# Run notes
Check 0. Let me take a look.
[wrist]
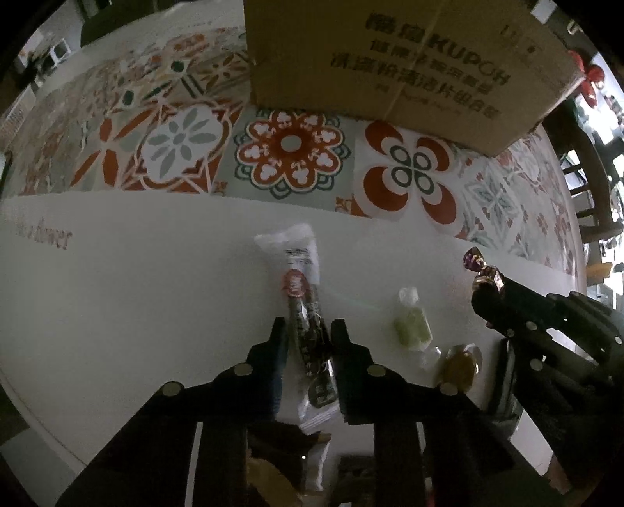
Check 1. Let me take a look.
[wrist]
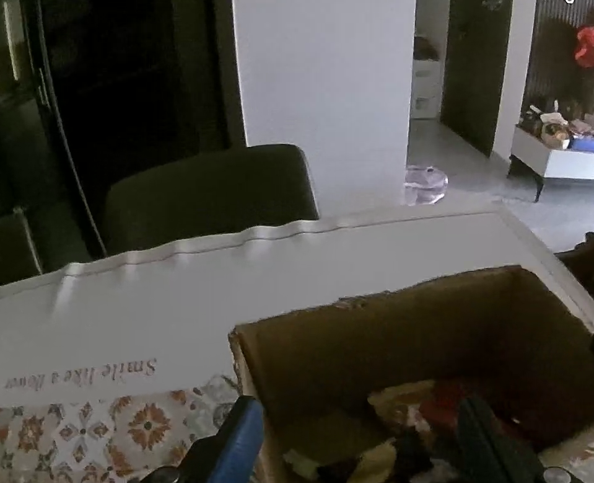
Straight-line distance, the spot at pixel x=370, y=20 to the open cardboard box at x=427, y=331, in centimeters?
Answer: 116.1 cm.
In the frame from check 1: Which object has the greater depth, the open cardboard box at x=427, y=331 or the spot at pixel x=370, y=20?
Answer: The spot at pixel x=370, y=20.
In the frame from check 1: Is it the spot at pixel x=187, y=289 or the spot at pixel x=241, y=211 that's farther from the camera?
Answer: The spot at pixel x=241, y=211.
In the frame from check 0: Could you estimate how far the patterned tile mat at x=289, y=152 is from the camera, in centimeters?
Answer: 14.9 cm.
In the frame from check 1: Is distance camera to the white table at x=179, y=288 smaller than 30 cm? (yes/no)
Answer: No.
